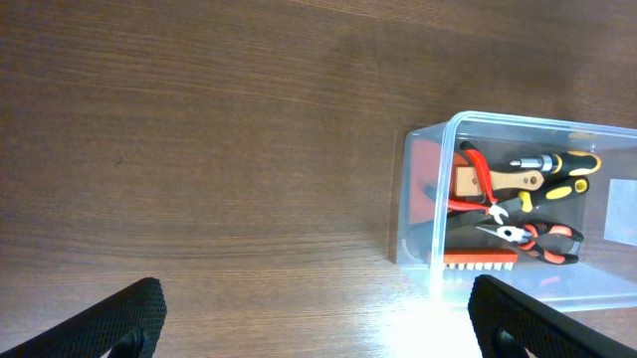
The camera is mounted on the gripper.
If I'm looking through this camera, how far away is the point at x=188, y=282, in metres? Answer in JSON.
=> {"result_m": 0.327}
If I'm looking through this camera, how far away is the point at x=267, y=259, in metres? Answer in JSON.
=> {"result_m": 0.345}
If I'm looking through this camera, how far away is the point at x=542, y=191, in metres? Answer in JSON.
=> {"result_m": 0.403}
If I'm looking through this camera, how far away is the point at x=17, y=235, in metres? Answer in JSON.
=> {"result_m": 0.289}
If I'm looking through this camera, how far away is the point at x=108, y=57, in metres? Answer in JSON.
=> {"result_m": 0.299}
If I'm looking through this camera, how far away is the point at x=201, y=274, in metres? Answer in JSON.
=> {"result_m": 0.329}
